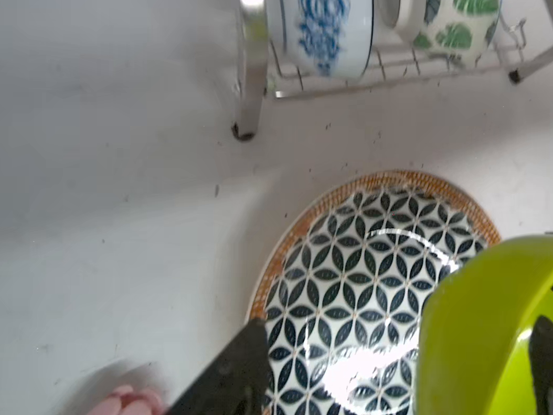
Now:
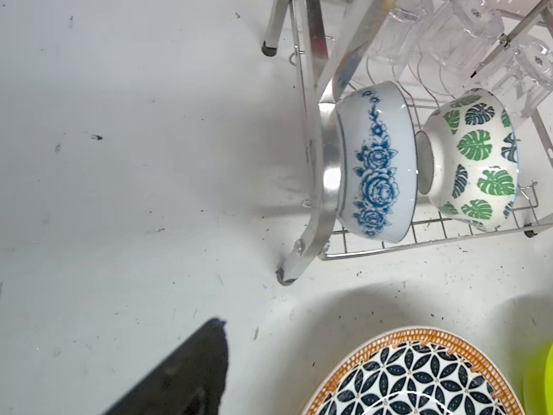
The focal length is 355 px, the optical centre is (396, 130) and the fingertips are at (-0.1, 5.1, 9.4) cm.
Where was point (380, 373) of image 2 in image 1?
[355, 216]
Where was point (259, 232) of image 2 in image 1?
[205, 86]
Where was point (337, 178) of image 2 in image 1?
out of view
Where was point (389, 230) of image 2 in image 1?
[345, 59]
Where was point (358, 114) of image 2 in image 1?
out of view
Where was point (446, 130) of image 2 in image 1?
out of view
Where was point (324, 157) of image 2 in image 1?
out of view
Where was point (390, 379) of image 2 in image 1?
[366, 222]
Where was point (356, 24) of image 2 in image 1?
out of view
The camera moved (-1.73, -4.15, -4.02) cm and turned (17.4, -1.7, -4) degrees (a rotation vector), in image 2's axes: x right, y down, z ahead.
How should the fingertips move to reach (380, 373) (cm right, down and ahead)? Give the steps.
Same point in image 1: (355, 216)
Lens distortion: small, but non-square pixels can throw off triangulation
Estimated depth: about 27.2 cm
Right of the camera: about -1.3 cm
Down from the camera: about 17.4 cm
Offset = (right, down, depth) - fingertips = (-1.3, 17.4, 27.2) - (-0.1, 5.1, 9.4) = (-1.2, 12.3, 17.8) cm
If I closed now, would that point be between the fingertips? no
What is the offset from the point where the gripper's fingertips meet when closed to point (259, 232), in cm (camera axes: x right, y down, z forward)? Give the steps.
Same point in image 1: (205, 86)
Lens distortion: small, but non-square pixels can throw off triangulation
Estimated depth: about 30.7 cm
Right of the camera: about -11.9 cm
Down from the camera: about 8.2 cm
Offset = (right, down, depth) - fingertips = (-11.9, 8.2, 30.7) - (-0.1, 5.1, 9.4) = (-11.8, 3.1, 21.3) cm
If I closed now, would that point be between the fingertips? no
